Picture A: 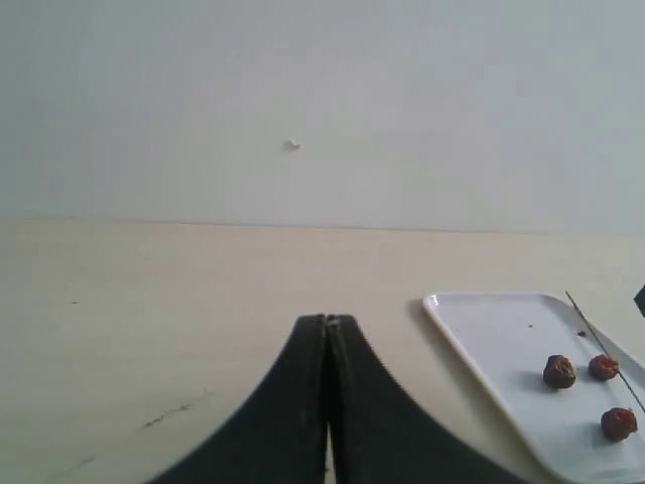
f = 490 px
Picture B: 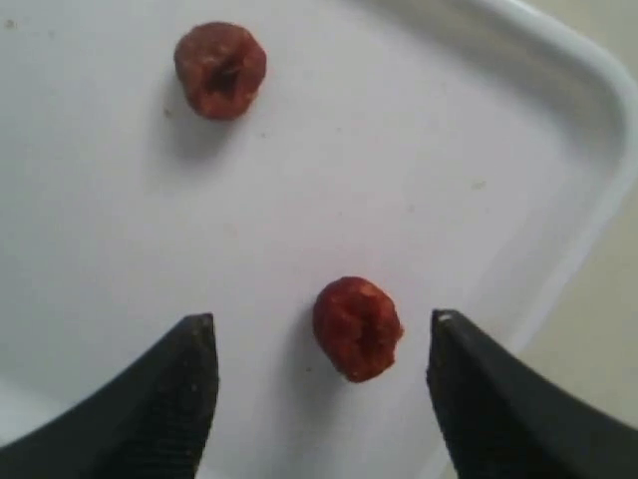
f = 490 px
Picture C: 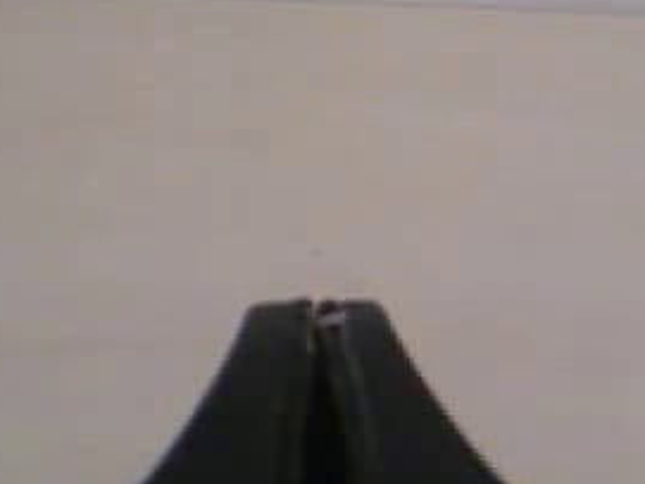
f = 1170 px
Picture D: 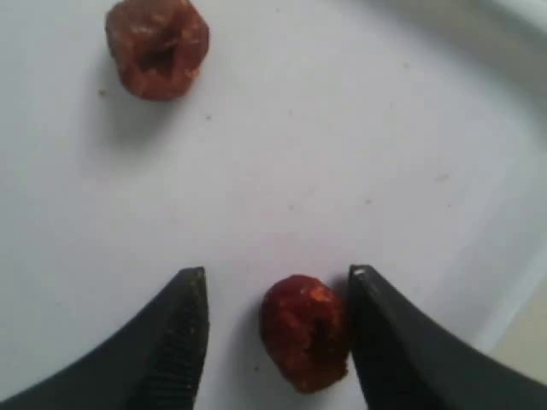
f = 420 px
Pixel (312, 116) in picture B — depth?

About 14.6 centimeters.

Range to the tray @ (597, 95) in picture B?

14.4 centimeters.

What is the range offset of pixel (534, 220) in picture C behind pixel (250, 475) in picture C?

Pixel (534, 220) in picture C sits 44.9 centimeters further back.

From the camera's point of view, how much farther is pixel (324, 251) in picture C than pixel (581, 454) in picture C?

Just about 7.5 centimeters.

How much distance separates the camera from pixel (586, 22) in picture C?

That's 70.4 centimeters.

